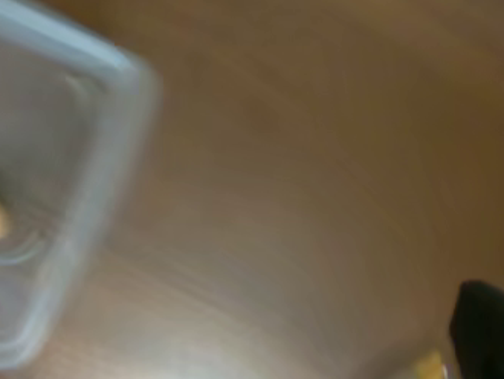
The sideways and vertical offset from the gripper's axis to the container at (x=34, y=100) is 12.9 centimeters to the left and 6.4 centimeters down.
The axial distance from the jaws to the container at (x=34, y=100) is 26.6 centimeters.
